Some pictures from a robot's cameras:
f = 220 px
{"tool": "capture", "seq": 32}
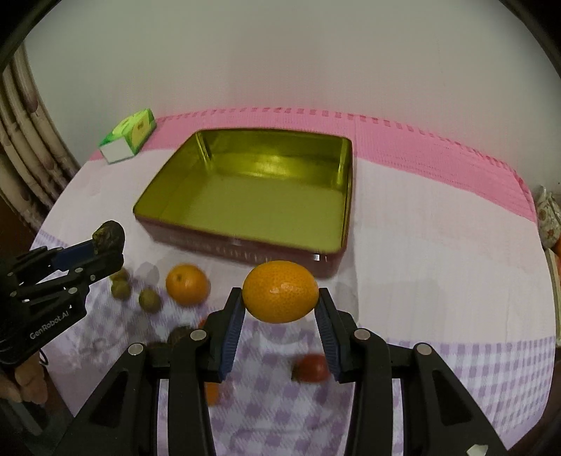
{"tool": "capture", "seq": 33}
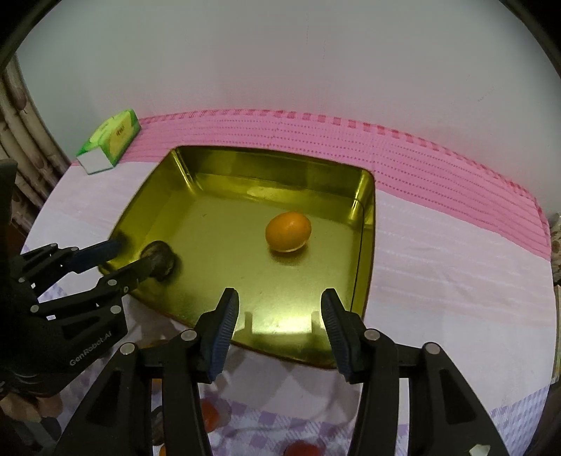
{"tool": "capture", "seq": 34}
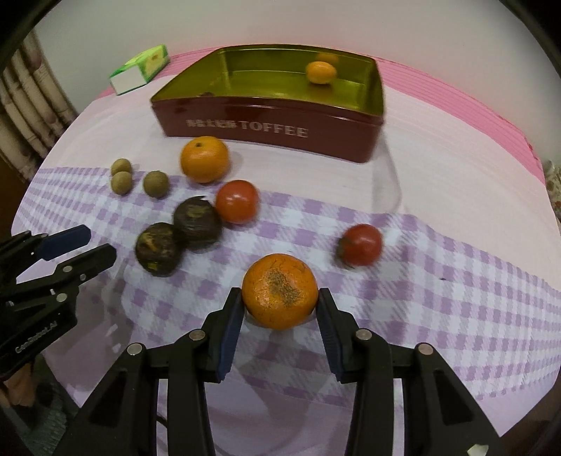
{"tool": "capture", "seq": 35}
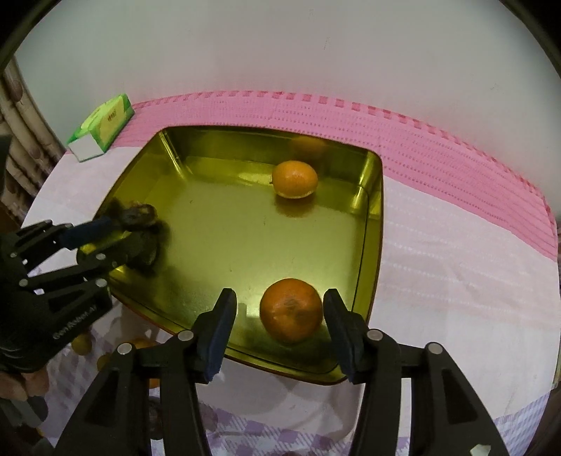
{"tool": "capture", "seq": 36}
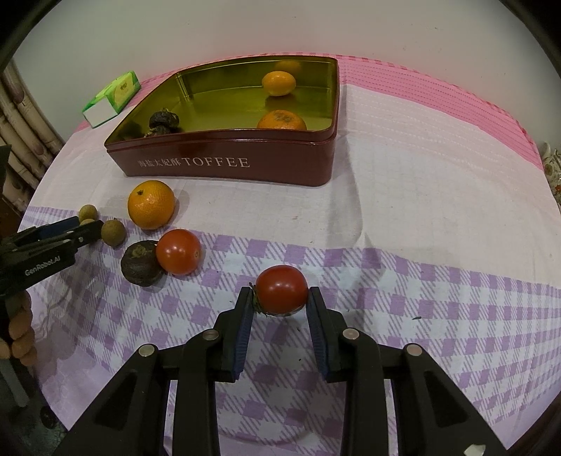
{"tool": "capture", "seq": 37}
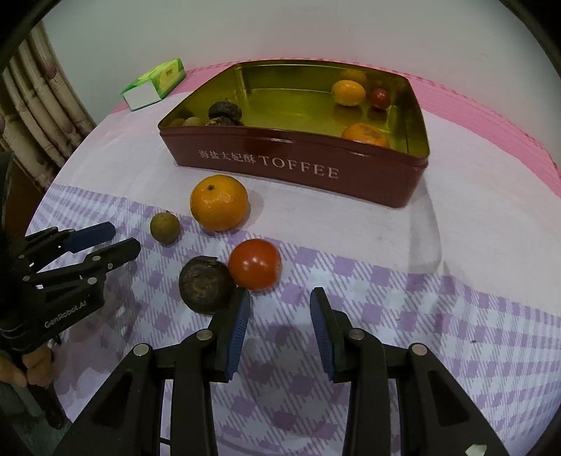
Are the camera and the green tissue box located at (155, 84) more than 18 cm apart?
Yes
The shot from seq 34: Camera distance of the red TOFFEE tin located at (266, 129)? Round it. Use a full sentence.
The estimated depth of the red TOFFEE tin located at (266, 129) from the camera is 17 cm.
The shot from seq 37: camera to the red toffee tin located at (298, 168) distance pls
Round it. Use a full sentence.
The estimated depth of the red toffee tin located at (298, 168) from the camera is 15 cm.
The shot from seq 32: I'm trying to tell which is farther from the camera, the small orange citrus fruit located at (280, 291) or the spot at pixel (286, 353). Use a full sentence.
Between the small orange citrus fruit located at (280, 291) and the spot at pixel (286, 353), the object deeper in the scene is the spot at pixel (286, 353).
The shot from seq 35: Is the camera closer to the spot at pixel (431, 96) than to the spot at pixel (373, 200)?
No
